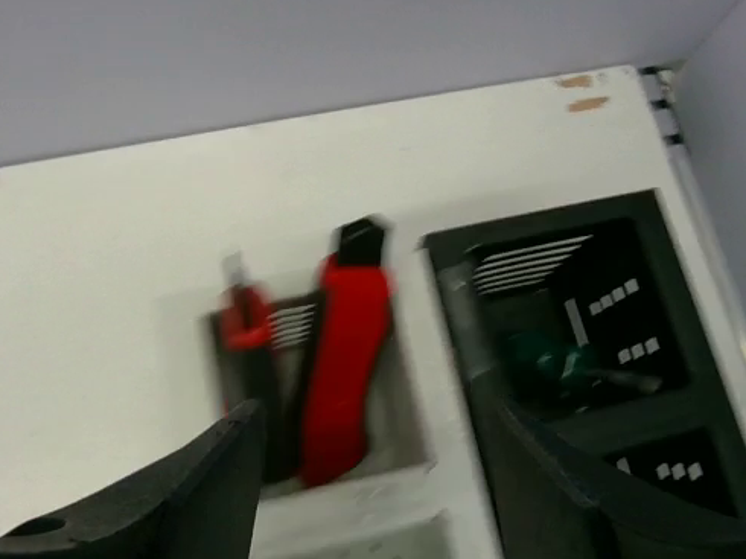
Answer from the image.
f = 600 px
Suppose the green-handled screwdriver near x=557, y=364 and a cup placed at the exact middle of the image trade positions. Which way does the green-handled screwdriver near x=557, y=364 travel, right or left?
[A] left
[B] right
A
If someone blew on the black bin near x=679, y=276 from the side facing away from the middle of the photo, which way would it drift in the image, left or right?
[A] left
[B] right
A
